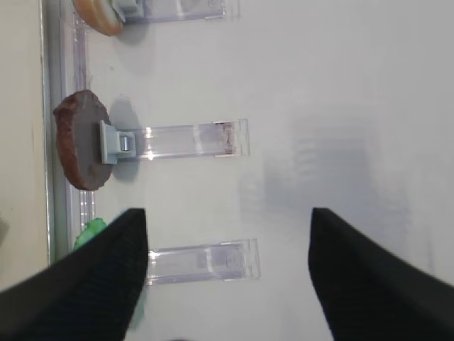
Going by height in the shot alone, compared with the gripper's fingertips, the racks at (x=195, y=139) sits higher.
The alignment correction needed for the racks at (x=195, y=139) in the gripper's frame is 33 mm left and 46 mm down.
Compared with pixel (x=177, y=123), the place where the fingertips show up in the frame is lower.
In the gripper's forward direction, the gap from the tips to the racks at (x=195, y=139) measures 239 mm.
